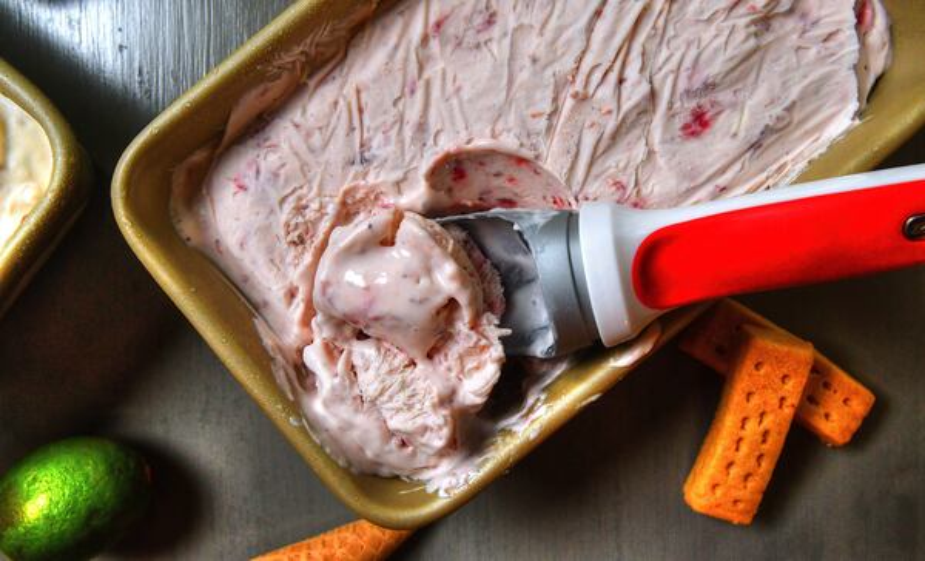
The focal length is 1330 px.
Prompt: What's the range from the camera to the orange shortbread cookie near (750, 426) in cm? Roughly is fine.
Response: About 49 cm.

Prompt: Depth to the strawberry ice cream scoop near (400, 341), please. Give it in cm. Roughly is fine.
Response: About 44 cm.

Prompt: Based on this photo, what's the distance between the orange shortbread cookie near (750, 426) and the strawberry ice cream scoop near (400, 341) in cm? Roughly is fine.
Response: About 14 cm.

Prompt: The spot at (446, 418) — depth in cm? Roughly is fine.
Response: About 45 cm.

